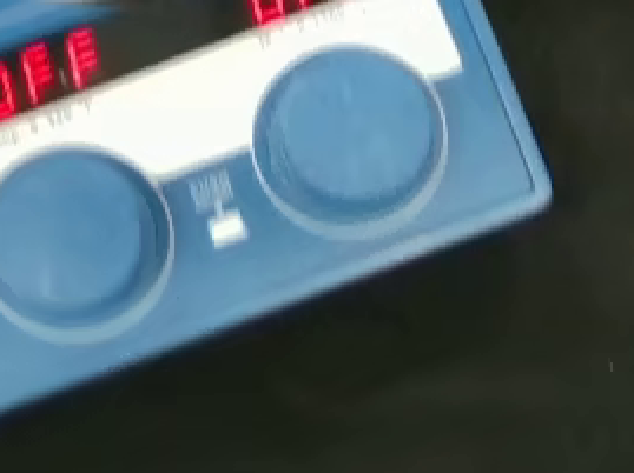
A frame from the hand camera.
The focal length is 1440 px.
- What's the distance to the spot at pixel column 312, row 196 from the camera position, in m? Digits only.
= 0.303
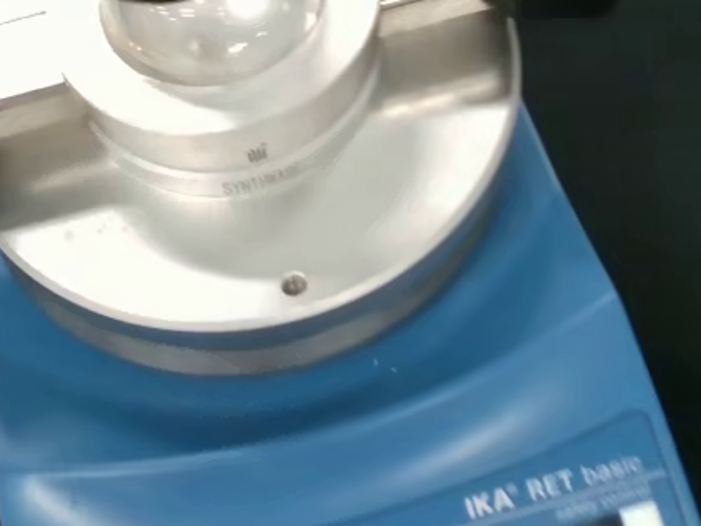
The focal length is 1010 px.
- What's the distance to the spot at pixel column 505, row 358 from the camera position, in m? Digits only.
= 0.253
